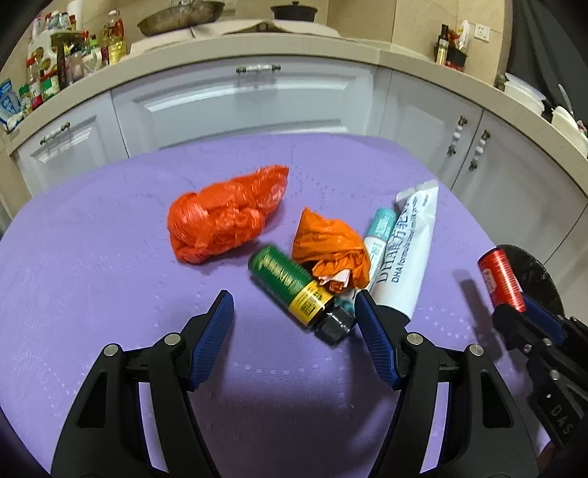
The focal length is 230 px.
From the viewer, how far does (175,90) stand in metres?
0.421

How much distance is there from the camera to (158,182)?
21.7cm

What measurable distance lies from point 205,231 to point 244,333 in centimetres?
6.4

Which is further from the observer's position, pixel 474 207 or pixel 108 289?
pixel 474 207

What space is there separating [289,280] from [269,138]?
9.04 inches

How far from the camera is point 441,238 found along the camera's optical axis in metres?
0.176

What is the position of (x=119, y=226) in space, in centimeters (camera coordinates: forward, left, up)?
(17.0, 16.8, 1.1)

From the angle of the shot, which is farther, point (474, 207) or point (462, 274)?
point (474, 207)

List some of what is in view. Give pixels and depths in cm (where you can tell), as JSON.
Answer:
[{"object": "orange wrapper", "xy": [331, 246], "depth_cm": 12.0}, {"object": "white tube", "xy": [408, 254], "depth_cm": 12.5}, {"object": "red-orange plastic bag", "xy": [224, 213], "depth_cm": 13.1}, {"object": "purple table", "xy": [92, 276]}]

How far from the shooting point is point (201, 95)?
46.3 centimetres

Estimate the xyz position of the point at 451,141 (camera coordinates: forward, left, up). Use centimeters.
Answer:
(44.2, -40.0, 24.9)

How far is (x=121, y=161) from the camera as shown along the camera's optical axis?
257mm

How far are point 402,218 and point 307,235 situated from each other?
7.5 cm

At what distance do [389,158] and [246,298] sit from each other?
0.252m

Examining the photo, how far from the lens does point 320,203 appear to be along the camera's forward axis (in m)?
0.197

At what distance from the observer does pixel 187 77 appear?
1.336ft

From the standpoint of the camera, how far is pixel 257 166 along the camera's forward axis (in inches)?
9.29

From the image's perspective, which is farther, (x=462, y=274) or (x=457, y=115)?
(x=457, y=115)
